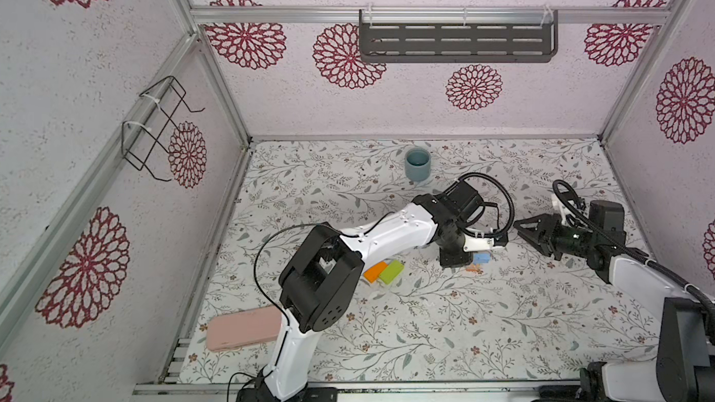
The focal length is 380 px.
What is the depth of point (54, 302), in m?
0.606
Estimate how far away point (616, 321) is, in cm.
86.5
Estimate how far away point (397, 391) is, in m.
0.785
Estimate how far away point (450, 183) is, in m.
1.129
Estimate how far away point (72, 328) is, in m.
0.639
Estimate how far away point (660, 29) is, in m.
0.970
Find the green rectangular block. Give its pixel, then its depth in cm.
(393, 269), 95.3 cm
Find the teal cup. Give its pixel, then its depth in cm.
(418, 165), 109.2 cm
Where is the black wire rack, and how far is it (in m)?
(142, 138), 0.763 m
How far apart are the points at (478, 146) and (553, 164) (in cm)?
23.7
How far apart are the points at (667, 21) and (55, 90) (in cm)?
127.8
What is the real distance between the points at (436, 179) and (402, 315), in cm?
41.1
